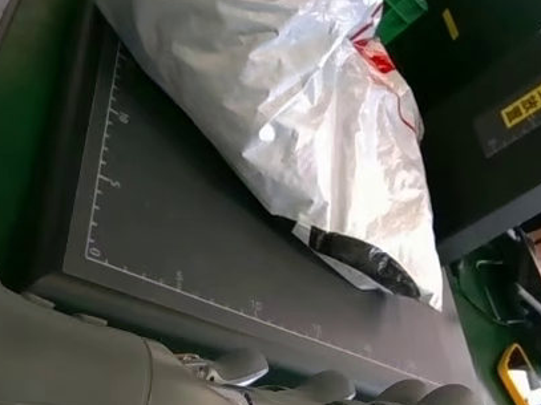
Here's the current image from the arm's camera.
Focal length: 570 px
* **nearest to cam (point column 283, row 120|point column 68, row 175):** point column 68, row 175
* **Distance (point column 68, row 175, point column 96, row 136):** 0.03 m
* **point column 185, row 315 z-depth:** 0.29 m
